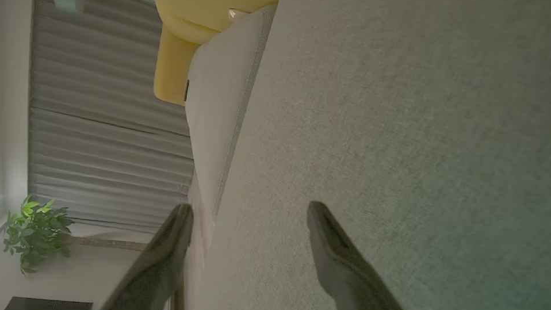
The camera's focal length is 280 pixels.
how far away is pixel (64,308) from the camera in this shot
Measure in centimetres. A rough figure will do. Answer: 230 centimetres
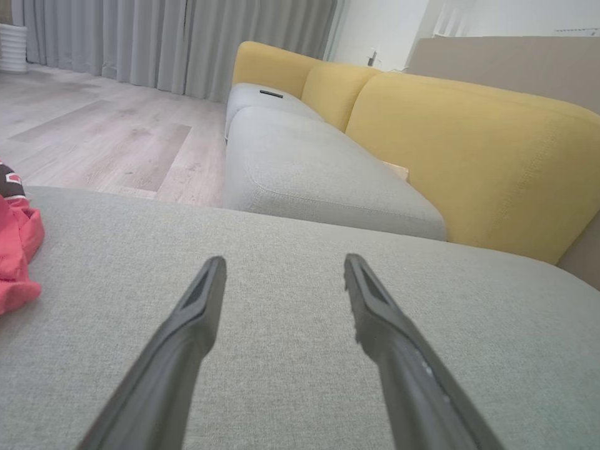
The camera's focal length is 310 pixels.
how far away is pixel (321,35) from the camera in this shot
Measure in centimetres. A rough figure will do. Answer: 344 centimetres
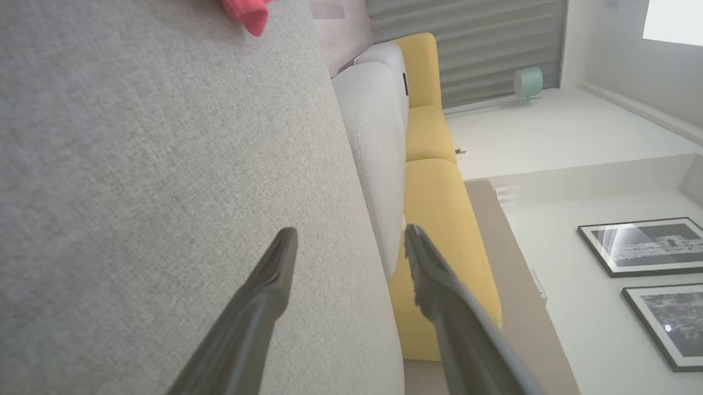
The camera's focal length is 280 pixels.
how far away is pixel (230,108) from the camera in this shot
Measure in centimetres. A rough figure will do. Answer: 16 centimetres
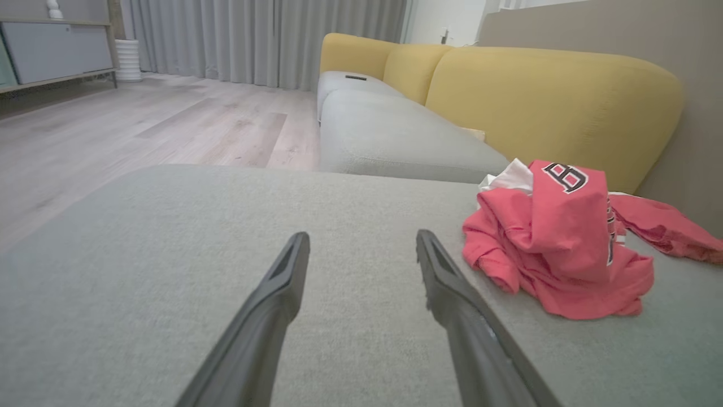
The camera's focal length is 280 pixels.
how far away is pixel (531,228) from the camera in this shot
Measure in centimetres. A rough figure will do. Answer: 24 centimetres
